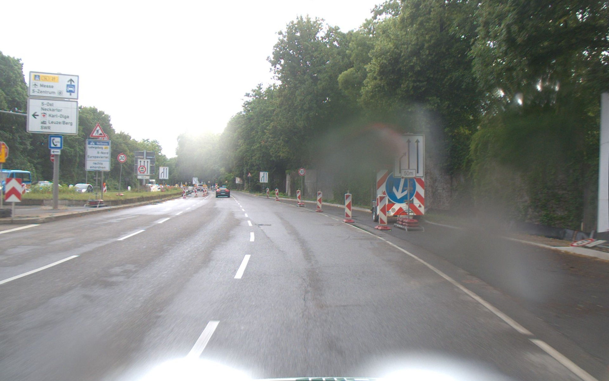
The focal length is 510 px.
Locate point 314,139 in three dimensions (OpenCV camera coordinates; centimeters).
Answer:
(50, -499, 5654)

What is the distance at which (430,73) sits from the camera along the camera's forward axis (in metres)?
28.7

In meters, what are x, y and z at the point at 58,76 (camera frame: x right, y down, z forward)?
(-11.47, -4.81, 23.38)

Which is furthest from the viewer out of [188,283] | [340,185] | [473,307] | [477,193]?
[340,185]

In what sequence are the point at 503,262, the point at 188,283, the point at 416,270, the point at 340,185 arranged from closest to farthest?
1. the point at 188,283
2. the point at 416,270
3. the point at 503,262
4. the point at 340,185

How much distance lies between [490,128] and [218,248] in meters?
17.7

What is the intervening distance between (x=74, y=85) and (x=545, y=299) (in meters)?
22.5

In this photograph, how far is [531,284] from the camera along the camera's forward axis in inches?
316

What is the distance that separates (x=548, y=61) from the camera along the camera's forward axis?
15380 mm

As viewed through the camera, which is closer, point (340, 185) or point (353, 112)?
point (340, 185)

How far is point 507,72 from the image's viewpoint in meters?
17.7

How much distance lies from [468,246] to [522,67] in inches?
242

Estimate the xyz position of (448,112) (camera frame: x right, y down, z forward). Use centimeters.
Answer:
(780, -399, 2871)

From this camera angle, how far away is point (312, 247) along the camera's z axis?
42.6 feet

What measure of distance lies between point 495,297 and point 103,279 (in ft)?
19.3

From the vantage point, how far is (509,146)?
68.8ft

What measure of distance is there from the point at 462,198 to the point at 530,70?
1327 cm

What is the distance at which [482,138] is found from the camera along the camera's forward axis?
74.1 ft

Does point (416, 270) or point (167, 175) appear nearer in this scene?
point (416, 270)

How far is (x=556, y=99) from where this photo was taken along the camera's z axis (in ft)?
77.7

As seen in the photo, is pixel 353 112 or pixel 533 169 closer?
pixel 533 169

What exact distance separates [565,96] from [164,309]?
2237 centimetres

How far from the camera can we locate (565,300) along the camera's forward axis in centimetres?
686
